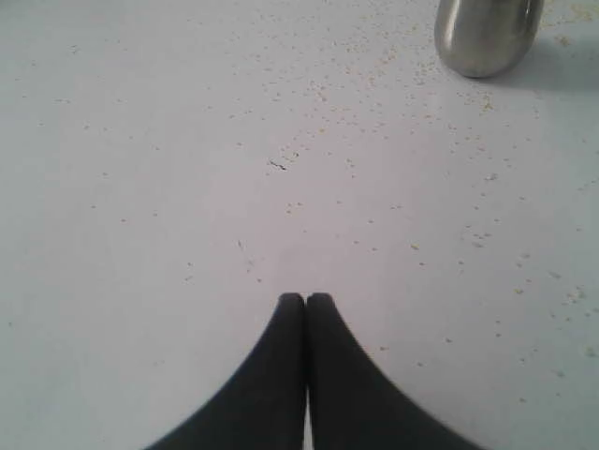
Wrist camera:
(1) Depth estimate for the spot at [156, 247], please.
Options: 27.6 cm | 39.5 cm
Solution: 27.6 cm
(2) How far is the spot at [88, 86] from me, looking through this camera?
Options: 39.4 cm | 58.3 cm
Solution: 39.4 cm
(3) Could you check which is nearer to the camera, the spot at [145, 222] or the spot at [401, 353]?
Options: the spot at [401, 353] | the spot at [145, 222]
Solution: the spot at [401, 353]
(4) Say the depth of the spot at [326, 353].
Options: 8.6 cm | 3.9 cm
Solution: 8.6 cm
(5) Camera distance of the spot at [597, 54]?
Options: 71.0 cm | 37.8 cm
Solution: 37.8 cm
